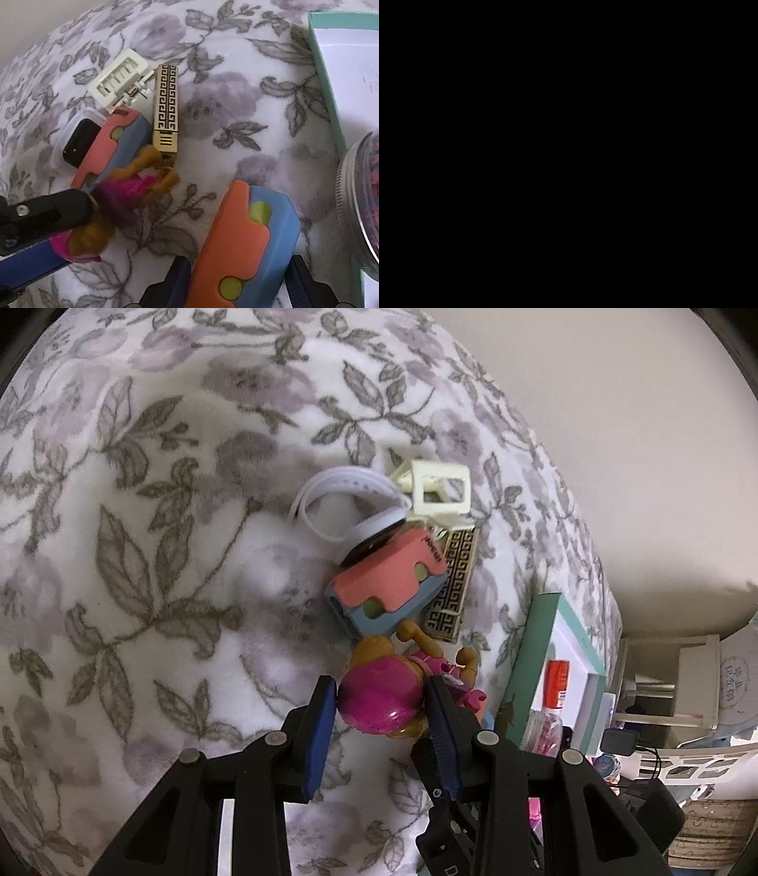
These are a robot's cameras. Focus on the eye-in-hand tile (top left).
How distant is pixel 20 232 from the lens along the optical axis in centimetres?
8.2

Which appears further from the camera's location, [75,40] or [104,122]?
[75,40]

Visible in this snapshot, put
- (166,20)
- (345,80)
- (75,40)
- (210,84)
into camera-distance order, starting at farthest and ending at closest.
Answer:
1. (75,40)
2. (166,20)
3. (210,84)
4. (345,80)

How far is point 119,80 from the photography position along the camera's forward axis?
0.642ft

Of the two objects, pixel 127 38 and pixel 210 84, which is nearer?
pixel 210 84

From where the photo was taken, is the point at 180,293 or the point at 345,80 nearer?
the point at 180,293

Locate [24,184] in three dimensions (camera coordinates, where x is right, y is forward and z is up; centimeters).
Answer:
(-18.4, 23.6, -2.4)

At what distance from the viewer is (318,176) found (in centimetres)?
12.6

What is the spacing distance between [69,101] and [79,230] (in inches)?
7.78

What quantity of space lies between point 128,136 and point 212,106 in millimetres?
62

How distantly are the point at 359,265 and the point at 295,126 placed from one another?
0.094 m

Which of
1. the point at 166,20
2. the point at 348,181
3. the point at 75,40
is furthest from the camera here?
the point at 75,40

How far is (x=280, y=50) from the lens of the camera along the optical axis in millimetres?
180

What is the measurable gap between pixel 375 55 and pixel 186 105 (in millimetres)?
152

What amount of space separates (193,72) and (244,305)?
17.2 centimetres

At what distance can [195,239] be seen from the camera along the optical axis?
137mm

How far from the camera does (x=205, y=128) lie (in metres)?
0.170

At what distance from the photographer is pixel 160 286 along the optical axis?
0.295ft

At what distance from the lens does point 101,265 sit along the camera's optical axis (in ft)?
0.505

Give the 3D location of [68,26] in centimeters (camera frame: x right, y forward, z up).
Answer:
(-25.6, 42.8, 26.7)

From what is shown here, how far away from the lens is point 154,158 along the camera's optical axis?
0.447ft

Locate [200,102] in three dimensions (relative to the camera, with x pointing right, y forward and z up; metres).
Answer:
(0.007, 0.182, 0.037)

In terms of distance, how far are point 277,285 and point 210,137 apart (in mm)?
100
